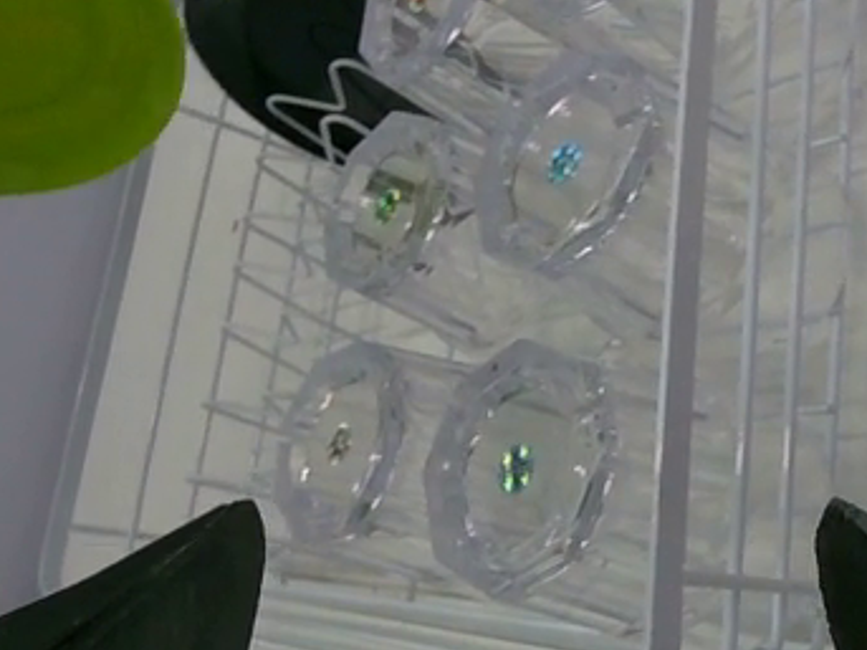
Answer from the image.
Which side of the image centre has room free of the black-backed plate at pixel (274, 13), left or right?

right

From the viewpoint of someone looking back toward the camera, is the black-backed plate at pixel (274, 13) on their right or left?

right

